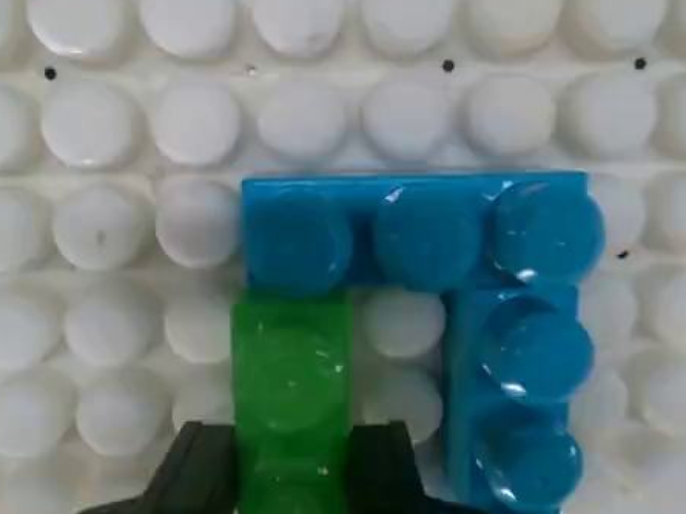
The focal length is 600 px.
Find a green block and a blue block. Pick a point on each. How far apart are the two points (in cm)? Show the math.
Green block: at (289, 343), depth ≈ 13.2 cm
Blue block: at (418, 232), depth ≈ 14.5 cm
Difference across the image ≈ 4.0 cm
Depth difference = 14.5 - 13.2 = 1.3 cm
Straight-line distance = √(difference across the image² + depth difference²) = √(4.0² + 1.3²) = 4.2 cm
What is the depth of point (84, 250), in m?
0.18
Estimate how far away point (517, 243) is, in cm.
15.0
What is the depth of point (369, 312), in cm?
18.9
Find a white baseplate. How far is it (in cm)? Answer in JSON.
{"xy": [70, 62], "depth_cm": 18.0}
